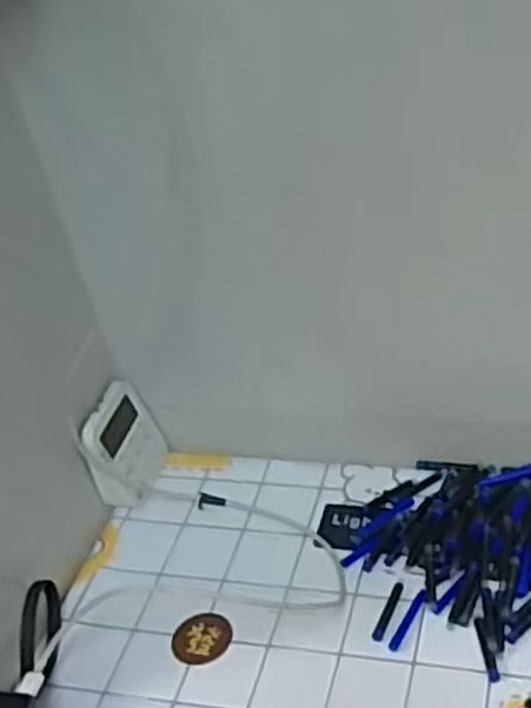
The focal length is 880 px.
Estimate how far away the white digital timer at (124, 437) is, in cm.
68.4
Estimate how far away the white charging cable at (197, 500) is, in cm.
61.3
